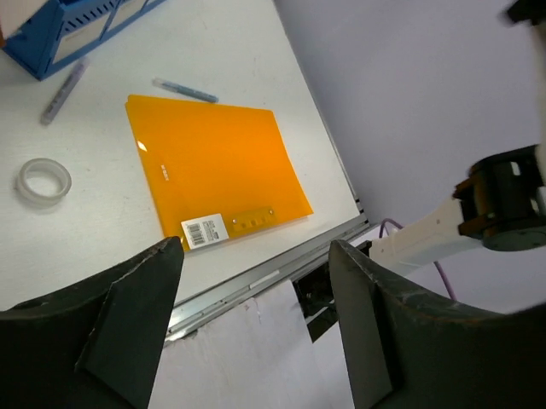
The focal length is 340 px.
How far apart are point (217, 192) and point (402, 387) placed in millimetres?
492

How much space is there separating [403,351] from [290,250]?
56.2cm

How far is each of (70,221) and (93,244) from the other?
3.7 cm

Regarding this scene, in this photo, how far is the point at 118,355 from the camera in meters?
0.086

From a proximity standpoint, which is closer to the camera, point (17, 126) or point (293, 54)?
point (17, 126)

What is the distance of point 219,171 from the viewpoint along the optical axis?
1.844 ft

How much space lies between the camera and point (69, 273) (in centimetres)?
37.4

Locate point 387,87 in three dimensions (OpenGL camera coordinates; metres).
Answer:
(0.287, 0.285, -0.788)

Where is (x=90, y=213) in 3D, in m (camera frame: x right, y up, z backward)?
(-0.216, -0.007, -0.409)

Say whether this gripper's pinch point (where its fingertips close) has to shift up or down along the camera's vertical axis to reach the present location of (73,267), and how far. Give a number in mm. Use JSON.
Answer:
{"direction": "down", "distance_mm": 52}

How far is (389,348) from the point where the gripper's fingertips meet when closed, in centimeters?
8.4

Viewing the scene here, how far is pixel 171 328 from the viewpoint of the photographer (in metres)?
0.437

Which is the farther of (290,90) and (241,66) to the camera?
(290,90)

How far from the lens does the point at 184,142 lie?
0.533 m

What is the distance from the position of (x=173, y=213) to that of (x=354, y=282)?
16.17 inches

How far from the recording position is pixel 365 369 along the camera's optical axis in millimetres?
91

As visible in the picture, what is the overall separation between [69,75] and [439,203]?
0.762 meters

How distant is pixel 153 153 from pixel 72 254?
0.181 m

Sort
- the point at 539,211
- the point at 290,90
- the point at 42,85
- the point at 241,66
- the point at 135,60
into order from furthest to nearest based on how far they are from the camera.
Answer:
1. the point at 290,90
2. the point at 241,66
3. the point at 135,60
4. the point at 42,85
5. the point at 539,211

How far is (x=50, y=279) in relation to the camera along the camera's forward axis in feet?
1.182

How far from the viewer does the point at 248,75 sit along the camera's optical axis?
69.8 centimetres

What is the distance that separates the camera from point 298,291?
605mm

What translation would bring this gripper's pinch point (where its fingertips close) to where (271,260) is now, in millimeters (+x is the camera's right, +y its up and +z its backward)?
(14, -75, -438)

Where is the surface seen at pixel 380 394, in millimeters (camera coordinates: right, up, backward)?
(28, -45, -80)

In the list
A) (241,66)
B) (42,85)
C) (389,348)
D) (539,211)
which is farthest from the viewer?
(241,66)

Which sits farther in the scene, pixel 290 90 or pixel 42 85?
pixel 290 90

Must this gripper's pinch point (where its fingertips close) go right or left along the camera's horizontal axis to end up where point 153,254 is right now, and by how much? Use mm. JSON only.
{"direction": "left", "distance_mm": 35}
